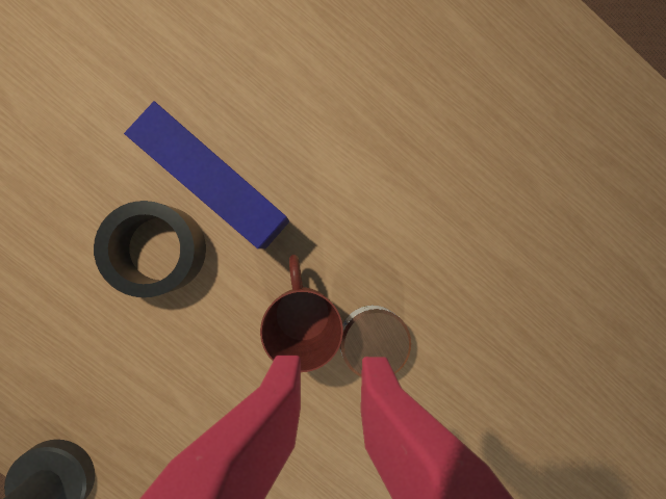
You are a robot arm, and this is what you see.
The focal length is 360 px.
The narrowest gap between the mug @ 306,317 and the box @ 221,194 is 3.0 cm.
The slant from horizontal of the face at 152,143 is 0°.
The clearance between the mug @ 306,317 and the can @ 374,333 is 1.4 cm.
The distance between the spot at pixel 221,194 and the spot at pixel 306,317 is 18.3 cm.
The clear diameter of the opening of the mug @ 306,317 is 7.9 cm.
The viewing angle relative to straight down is 4°.
